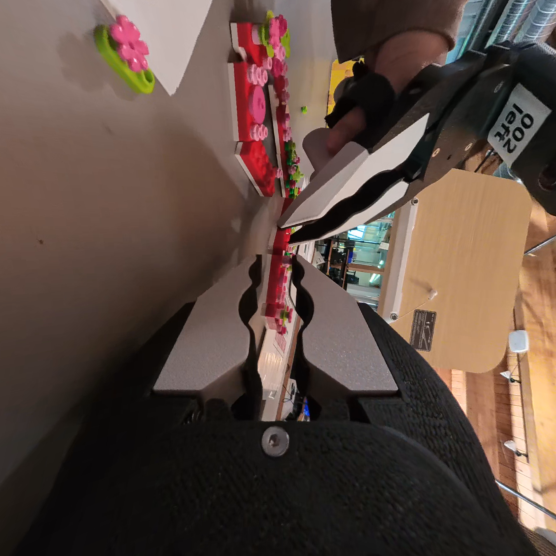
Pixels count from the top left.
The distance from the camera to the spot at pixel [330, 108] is 42.4 cm.
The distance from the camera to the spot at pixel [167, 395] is 6.3 cm.
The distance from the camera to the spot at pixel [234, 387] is 7.0 cm.
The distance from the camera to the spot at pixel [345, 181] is 13.7 cm.
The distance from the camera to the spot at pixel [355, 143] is 13.3 cm.
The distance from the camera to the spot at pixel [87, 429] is 5.6 cm.
